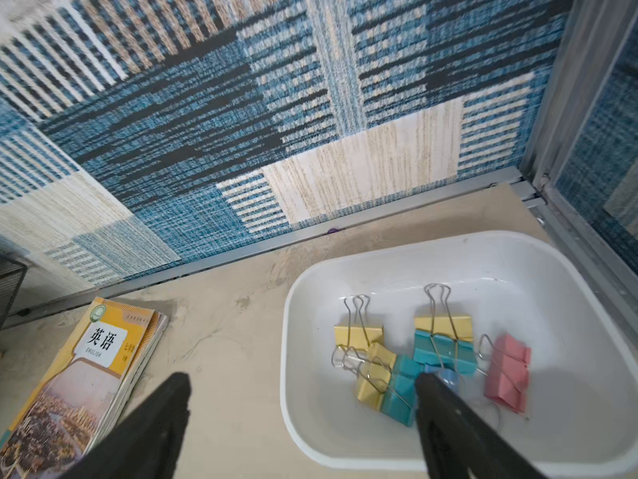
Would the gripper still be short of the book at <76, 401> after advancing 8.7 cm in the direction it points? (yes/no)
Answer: yes
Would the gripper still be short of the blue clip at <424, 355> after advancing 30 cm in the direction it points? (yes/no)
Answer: no
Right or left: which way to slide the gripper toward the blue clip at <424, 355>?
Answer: I'm going with right.
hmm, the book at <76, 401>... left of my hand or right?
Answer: Looks like left.
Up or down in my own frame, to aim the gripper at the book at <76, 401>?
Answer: Shift down.
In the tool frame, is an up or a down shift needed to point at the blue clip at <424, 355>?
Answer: Shift down.
